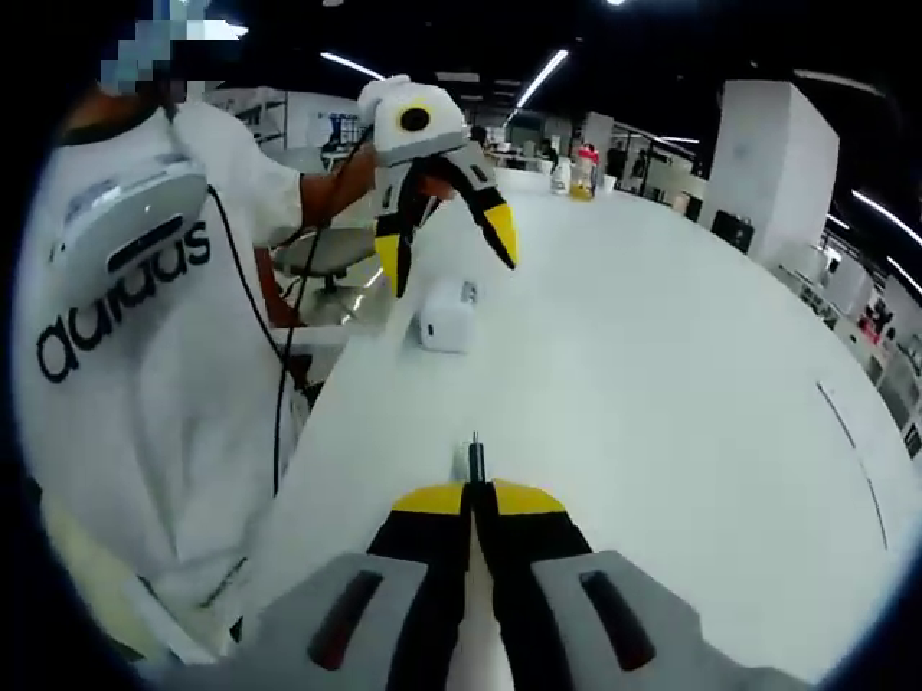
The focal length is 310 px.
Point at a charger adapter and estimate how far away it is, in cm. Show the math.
Position in the image: (448, 318)
Edge pixels: (419, 311), (474, 319)
Span in pixels = √((474 - 419)² + (319 - 311)²) = 56 px
Real span ≈ 3.5 cm
Depth = focal length · real span / span in pixels = 310 · 3.5 / 56 = 19.4 cm
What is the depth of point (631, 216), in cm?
82.0
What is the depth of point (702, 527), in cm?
11.4
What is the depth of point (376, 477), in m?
0.134
